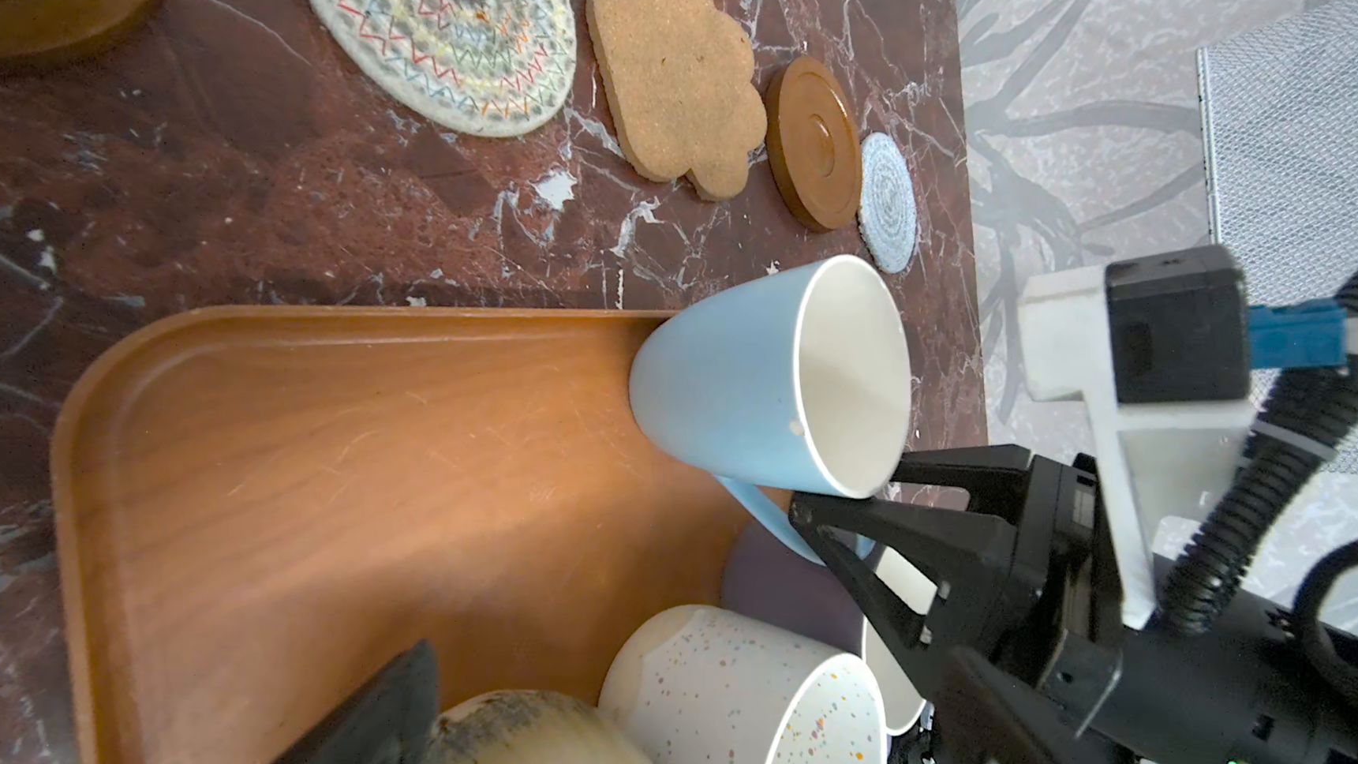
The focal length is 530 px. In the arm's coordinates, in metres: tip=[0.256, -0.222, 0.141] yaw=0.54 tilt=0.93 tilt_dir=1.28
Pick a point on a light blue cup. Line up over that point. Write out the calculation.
Light blue cup: at (718, 389)
Spot straight below the gripper: (416, 564)
Error right in the picture ≈ 0.075 m
Error up in the picture ≈ 0.057 m
Picture right, in the arm's axes = (cos(yaw), sin(yaw)) = (cos(0.54), sin(0.54)) = (0.858, 0.514)
Picture up, in the arm's axes = (-sin(yaw), cos(yaw)) = (-0.514, 0.858)
Move = error right * picture right + error up * picture up = 0.075 * (0.858, 0.514) + 0.057 * (-0.514, 0.858) = (0.035, 0.087) m
Target = tip + move = (0.256, -0.222) + (0.035, 0.087) = (0.291, -0.135) m
Distance to move = sqrt(0.035^2 + 0.087^2) = 0.094 m
Lined up before the move (within 0.02 m)? 0.094 >= 0.02, so no
